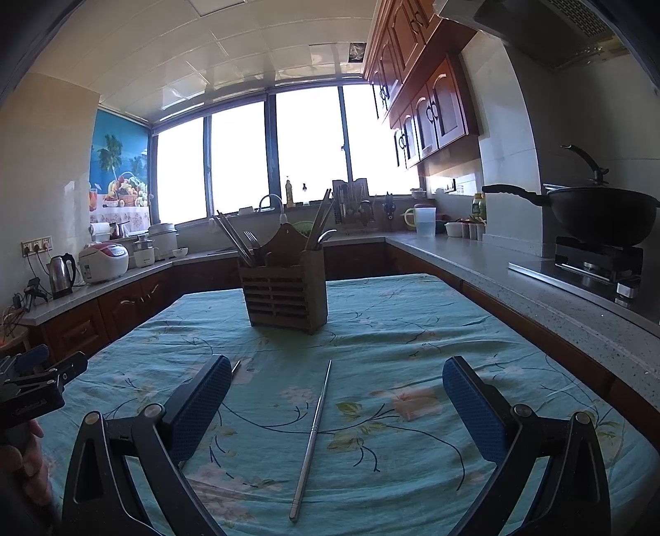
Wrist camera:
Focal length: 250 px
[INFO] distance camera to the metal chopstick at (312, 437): 0.196 meters
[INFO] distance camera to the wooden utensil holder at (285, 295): 0.421 meters
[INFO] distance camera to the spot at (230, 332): 0.443 meters
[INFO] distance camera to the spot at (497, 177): 0.770 meters
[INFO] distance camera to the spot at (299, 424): 0.217 meters
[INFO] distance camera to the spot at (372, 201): 1.833 meters
